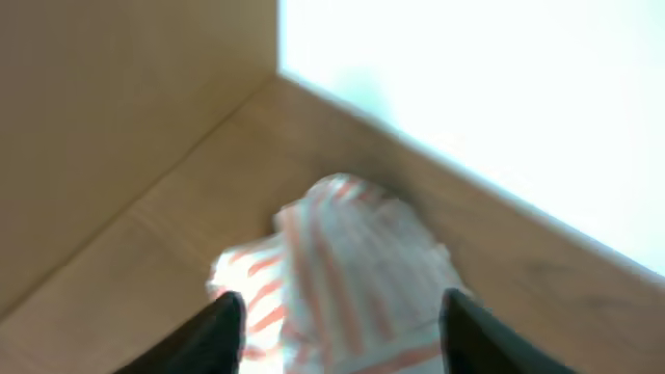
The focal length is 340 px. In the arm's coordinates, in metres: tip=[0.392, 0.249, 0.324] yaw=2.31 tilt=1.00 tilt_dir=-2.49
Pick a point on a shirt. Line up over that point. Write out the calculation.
Shirt: at (343, 249)
Where the gripper would land: (295, 367)
Offset right in the picture ~ 0.046 m
Offset up in the picture ~ 0.120 m
Picture right, in the arm's axes = (cos(yaw), sin(yaw)) = (cos(2.31), sin(2.31)) = (-0.674, 0.739)
Picture up, in the arm's axes = (-sin(yaw), cos(yaw)) = (-0.739, -0.674)
Move = offset right * picture right + offset up * picture up = 0.046 * (-0.674, 0.739) + 0.120 * (-0.739, -0.674) = (-0.120, -0.047) m
Goal = tip + move = (0.392, 0.249) + (-0.120, -0.047) = (0.272, 0.202) m
Distance to move = sqrt((-0.120)**2 + (-0.047)**2) = 0.129 m
Lined up before moving (within 0.02 m)? 0.129 >= 0.02, so no
